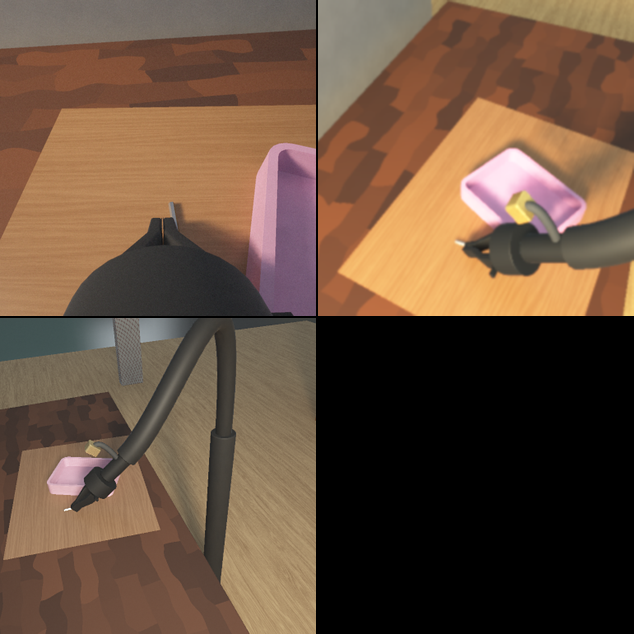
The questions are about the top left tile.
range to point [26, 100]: 30.6cm
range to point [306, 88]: 31.1cm
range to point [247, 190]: 20.3cm
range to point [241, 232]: 17.8cm
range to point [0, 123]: 27.4cm
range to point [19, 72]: 35.7cm
